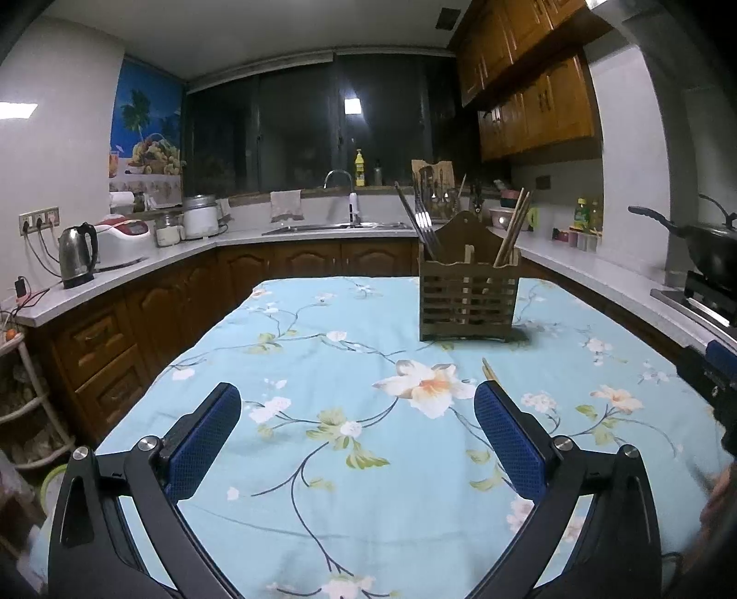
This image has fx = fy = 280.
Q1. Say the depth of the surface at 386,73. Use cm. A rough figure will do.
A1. approximately 166 cm

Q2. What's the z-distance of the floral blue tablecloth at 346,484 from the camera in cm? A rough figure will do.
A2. approximately 18 cm

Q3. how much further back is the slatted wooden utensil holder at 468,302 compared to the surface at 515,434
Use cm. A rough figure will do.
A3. approximately 31 cm

